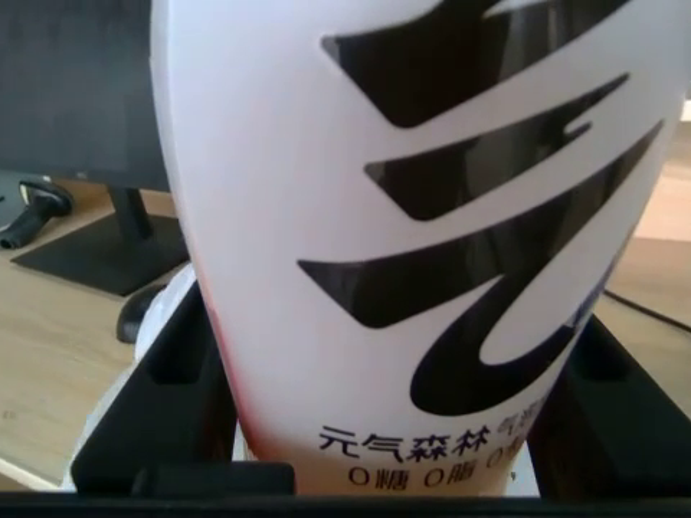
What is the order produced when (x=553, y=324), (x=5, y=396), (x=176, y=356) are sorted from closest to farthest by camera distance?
(x=553, y=324) < (x=176, y=356) < (x=5, y=396)

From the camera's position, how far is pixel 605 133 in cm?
5.1

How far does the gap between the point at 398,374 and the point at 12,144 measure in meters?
0.76

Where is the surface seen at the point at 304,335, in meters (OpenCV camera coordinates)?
(-0.005, 0.010, 0.062)

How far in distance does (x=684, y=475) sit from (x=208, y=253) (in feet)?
0.23

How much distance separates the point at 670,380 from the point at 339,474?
38.9 centimetres

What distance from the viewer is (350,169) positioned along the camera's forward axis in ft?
0.16

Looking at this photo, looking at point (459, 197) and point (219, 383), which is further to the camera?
point (219, 383)

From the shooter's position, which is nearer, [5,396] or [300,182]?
[300,182]

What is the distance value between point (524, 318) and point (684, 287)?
53.6 cm

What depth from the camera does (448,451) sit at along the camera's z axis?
0.246 ft

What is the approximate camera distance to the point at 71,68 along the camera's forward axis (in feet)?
1.83

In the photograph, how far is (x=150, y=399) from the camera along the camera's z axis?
0.253 feet

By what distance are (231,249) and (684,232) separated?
66.5 cm

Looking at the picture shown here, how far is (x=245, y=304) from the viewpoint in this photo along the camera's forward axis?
0.06 meters

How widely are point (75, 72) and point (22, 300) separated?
27.7 cm

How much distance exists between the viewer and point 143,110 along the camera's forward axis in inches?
20.28

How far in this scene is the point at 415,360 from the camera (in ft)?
0.21

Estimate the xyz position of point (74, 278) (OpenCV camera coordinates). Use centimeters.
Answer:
(-33.1, 2.4, 57.0)

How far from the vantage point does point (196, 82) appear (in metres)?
0.05

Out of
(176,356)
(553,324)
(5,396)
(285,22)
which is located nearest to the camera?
(285,22)

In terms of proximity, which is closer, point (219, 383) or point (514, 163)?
point (514, 163)

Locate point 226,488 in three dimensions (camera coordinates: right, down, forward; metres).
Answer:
(-0.015, 0.030, 0.061)
